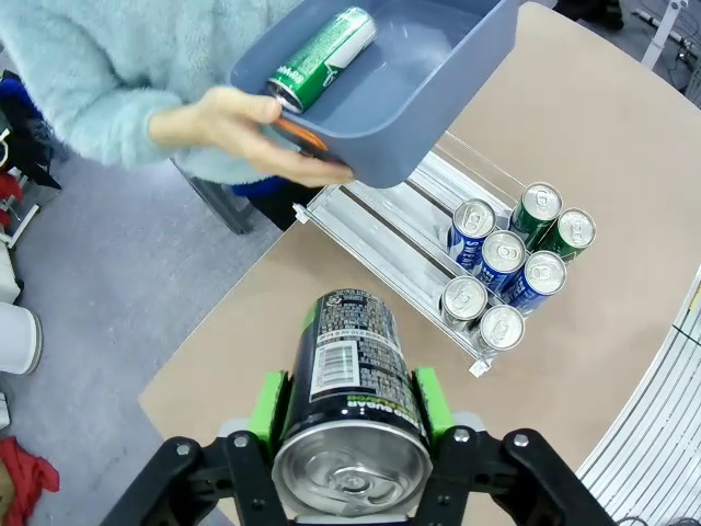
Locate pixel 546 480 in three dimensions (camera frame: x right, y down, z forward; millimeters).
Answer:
(49, 54, 82)

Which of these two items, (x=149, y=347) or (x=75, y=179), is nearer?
(x=149, y=347)

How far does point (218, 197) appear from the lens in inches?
55.65

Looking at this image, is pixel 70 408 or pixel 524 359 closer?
pixel 524 359

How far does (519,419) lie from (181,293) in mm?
1510

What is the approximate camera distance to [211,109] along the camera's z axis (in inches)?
12.76

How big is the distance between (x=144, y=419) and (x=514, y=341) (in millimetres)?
1641

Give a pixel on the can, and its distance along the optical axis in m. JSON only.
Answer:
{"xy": [353, 362], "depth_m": 0.129}

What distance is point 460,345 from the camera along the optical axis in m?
0.54

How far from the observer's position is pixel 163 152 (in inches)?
15.91

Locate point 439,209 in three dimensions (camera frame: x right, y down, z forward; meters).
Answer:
(0.137, -0.088, 0.602)

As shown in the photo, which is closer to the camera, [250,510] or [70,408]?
[250,510]

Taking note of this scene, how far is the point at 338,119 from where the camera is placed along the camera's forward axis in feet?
1.30

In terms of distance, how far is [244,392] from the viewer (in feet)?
1.90

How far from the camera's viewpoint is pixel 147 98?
37.7cm

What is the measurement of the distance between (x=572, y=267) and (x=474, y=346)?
20.1 centimetres

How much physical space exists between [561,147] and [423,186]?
0.26 m

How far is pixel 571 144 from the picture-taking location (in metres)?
0.59
